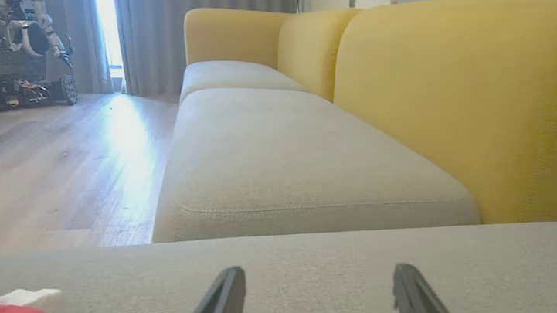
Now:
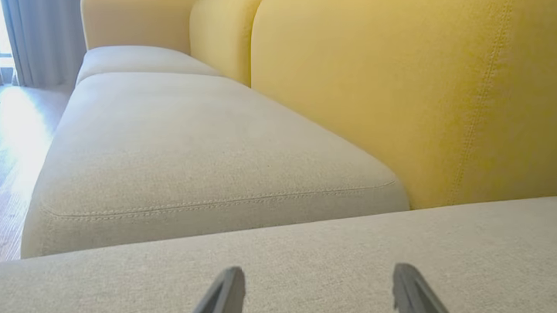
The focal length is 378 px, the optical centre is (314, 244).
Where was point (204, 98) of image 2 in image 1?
[295, 114]
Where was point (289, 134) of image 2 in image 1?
[371, 149]
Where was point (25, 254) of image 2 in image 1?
[157, 240]
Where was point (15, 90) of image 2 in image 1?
[123, 98]
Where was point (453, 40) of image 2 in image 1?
[532, 69]
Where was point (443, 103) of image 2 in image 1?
[519, 127]
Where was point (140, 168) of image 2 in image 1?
[248, 176]
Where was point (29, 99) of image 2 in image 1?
[135, 106]
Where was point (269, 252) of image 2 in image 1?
[358, 250]
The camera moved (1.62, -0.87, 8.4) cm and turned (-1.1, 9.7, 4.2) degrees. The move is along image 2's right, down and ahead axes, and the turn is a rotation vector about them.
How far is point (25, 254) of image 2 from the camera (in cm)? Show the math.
Match in image 1: (157, 240)
Lens distortion: too large to triangulate
Depth: about 45.6 cm
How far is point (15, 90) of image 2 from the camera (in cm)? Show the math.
Match in image 1: (123, 98)
Lens distortion: too large to triangulate
Depth: about 268.8 cm
